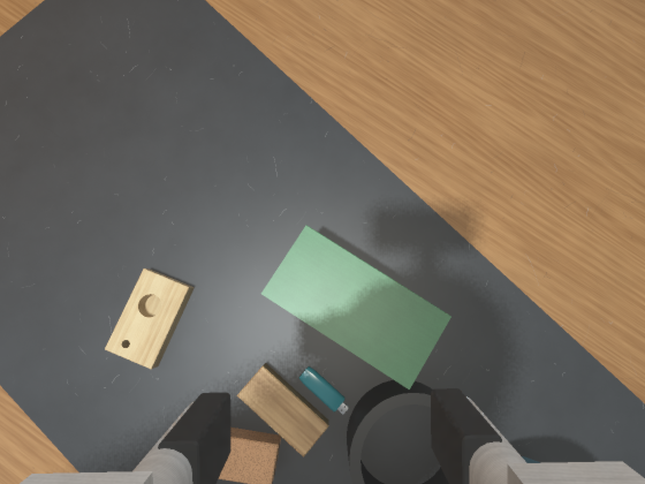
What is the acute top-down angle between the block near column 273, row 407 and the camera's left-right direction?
41 degrees.
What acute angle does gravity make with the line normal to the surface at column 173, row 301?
1 degree.
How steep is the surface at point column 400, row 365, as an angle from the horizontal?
0 degrees.
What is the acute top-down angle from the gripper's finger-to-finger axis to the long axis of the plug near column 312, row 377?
42 degrees.
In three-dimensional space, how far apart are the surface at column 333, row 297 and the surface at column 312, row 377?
9.1 cm.
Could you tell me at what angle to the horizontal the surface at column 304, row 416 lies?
1 degree.
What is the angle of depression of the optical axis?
82 degrees.
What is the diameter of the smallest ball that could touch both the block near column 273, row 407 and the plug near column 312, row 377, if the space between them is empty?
0.8 cm.
